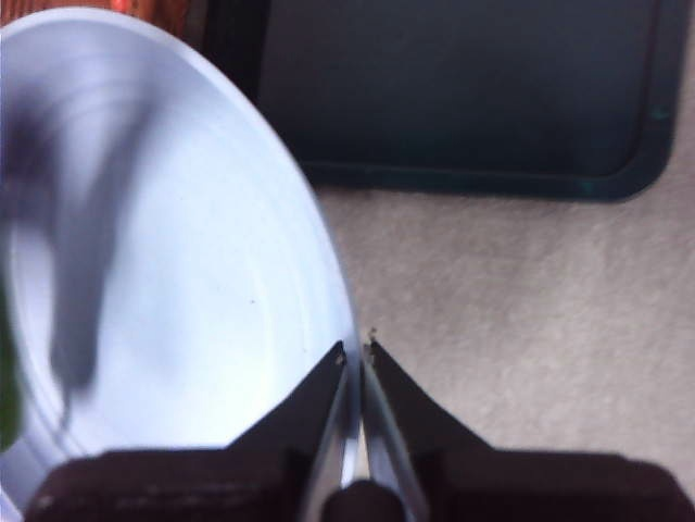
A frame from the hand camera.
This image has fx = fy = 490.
Operator: How long would a straight line from point (123,295) to point (440,161) be in mm?
Robot: 159
Operator: Could you check if point (43,235) is closer to the camera than 400 millimetres? (yes/no)
Robot: yes
Operator: From where the camera stands, is point (440,161) or point (123,295) closer?
Robot: point (123,295)
Operator: How far off is point (391,390) from whoever took this picture in mm?
Robot: 100
Operator: Which has more distance from the camera: point (577,218) or point (49,236)?
Robot: point (577,218)
